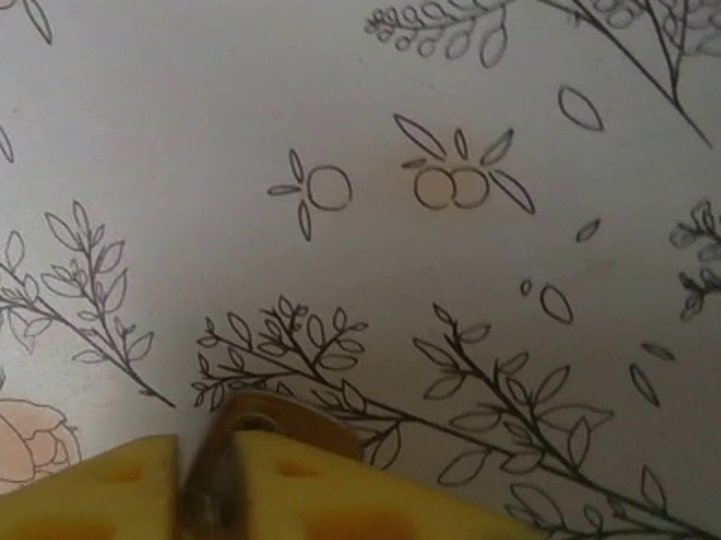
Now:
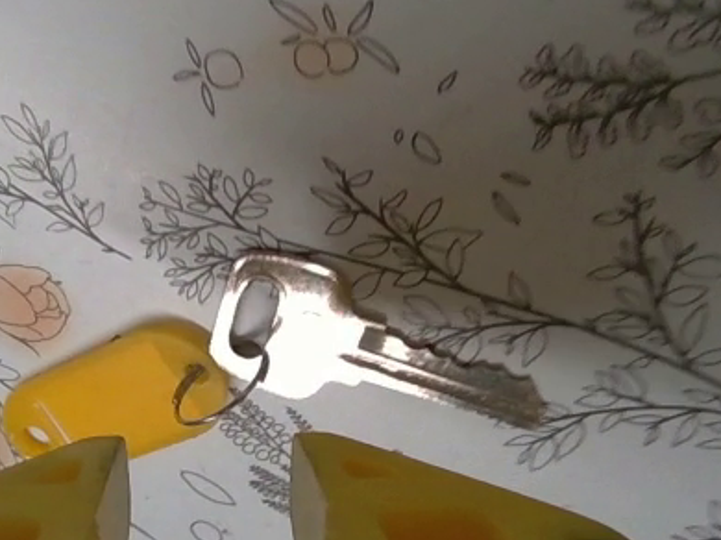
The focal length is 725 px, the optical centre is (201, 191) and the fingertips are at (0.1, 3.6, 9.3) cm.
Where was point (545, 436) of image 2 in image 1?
out of view
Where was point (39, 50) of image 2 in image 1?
[110, 142]
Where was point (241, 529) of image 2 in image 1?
out of view
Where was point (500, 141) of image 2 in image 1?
[643, 305]
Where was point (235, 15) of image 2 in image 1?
[353, 129]
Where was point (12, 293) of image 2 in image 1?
[9, 436]
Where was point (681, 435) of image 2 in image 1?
out of view
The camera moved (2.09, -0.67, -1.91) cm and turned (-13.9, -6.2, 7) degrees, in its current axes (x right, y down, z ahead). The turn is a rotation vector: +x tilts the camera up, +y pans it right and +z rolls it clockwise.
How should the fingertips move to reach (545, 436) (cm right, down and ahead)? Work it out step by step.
In image 1: out of view, so can't triangulate
Depth ≈ 11.3 cm
Right of the camera = (x − centre x) × depth ÷ focal length = (545 − 201) × 11.3 ÷ 725 = 5.4 cm
Down from the camera = (y − centre y) × depth ÷ focal length = (436 − 191) × 11.3 ÷ 725 = 3.8 cm
From the fingertips = (right, down, depth) − fingertips = (5.4, 3.8, 11.3) − (0.1, 3.6, 9.3) = (5.3, 0.2, 2.0) cm
Between the fingers? no
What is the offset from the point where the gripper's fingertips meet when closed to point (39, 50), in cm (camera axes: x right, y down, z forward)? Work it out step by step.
In image 1: (110, 142)
Lens distortion: small
With the camera's turn undone = (110, 142) rotated by (13.9, 6.2, -7) degrees = (170, -33)
Disparity in x = 170 − 39 = 131 px
Pixels from centre = 170 − 201 = -31 px
Depth = (focal length × move right − pixels from centre × move ahead) ÷ disparity = (725 × 2.09 − (-31) × (-1.91)) ÷ 131 = (1515.25 − 59.21) ÷ 131 = 1456.04 ÷ 131 = 11.1 cm
Right of the camera = (x − centre x) × depth ÷ focal length = (39 − 201) × 11.1 ÷ 725 = -2.5 cm
Down from the camera = (y − centre y) × depth ÷ focal length = (50 − 191) × 11.1 ÷ 725 = -2.2 cm
From the fingertips = (right, down, depth) − fingertips = (-2.5, -2.2, 11.1) − (0.1, 3.6, 9.3) = (-2.6, -5.8, 1.8) cm
Between the fingers? no
